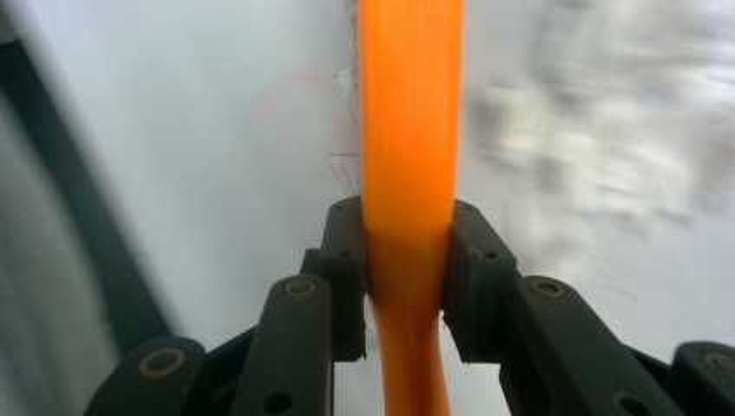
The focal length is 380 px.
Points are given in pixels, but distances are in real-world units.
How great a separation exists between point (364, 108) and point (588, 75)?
0.113 metres

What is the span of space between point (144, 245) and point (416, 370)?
13.9cm

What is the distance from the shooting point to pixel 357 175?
16.0 cm

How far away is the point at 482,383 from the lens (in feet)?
0.523

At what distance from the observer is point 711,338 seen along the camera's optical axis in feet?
0.490

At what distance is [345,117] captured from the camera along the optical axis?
0.520 ft

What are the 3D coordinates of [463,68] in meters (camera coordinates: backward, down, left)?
(-0.153, -0.057, -0.039)

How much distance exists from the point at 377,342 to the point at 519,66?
0.419 ft

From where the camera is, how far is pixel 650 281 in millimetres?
150

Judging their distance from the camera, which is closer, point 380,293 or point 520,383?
point 520,383

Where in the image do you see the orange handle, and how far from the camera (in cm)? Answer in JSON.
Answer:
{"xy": [411, 104], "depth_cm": 8.0}

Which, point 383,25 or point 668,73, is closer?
point 383,25

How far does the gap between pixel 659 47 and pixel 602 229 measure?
73 mm

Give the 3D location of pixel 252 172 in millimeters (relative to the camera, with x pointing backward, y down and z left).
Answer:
(-164, -15, 50)

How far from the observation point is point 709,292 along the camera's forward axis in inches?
5.84

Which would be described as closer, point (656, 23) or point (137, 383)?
point (137, 383)

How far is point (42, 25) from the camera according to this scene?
169 mm

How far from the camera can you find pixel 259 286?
0.546 feet
